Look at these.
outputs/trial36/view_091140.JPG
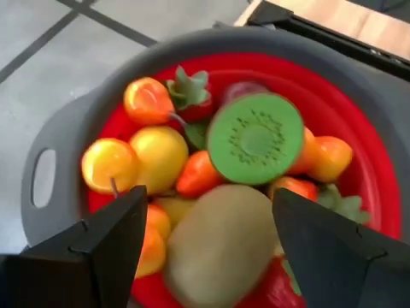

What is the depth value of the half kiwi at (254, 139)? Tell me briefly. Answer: Maybe 145 mm.
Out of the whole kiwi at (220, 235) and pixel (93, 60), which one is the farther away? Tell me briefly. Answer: pixel (93, 60)
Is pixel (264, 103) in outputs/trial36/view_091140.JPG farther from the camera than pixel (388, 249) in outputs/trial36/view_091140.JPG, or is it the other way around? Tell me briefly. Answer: I think pixel (264, 103) in outputs/trial36/view_091140.JPG.
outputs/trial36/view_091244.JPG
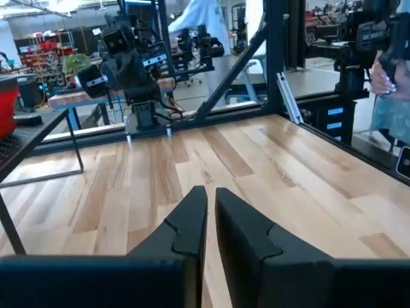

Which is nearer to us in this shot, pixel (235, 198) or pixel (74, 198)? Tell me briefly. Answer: Closer: pixel (235, 198)
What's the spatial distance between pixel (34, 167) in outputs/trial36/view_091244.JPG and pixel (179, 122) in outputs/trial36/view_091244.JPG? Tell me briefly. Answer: My estimate is 377 mm.
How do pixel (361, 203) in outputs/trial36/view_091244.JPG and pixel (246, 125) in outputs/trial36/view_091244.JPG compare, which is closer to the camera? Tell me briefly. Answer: Pixel (361, 203) in outputs/trial36/view_091244.JPG, I think.
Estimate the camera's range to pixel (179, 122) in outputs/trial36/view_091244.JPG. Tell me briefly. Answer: Roughly 753 mm.
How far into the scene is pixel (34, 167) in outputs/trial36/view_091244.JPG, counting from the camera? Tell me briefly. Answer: Somewhere near 630 mm.
